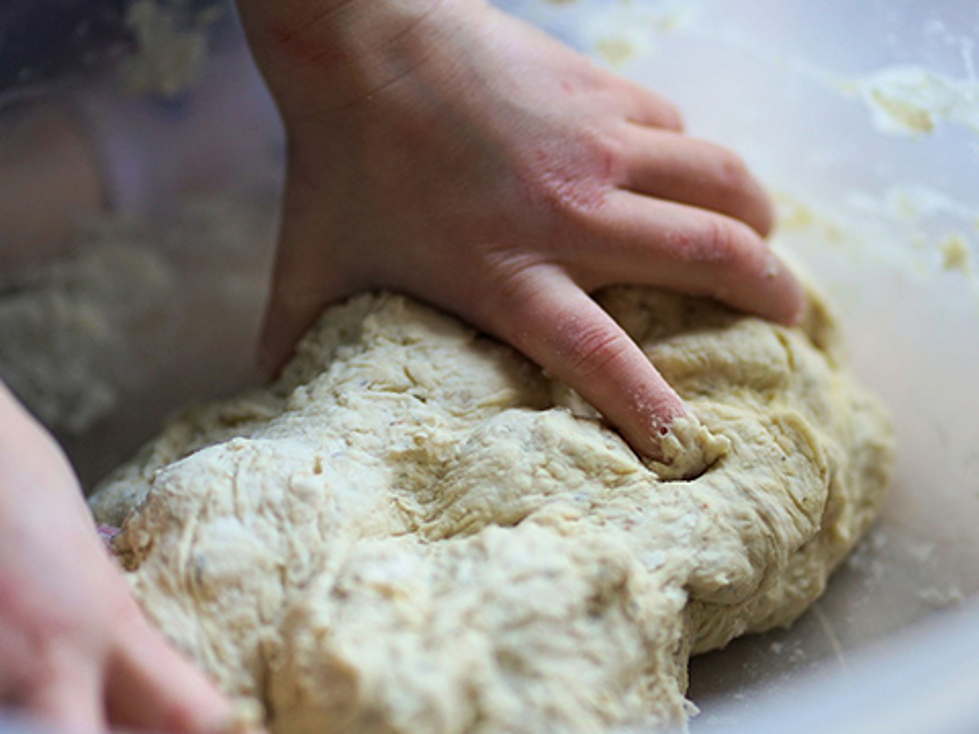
the dough @ <493, 528> depth from viewpoint	439 millimeters.
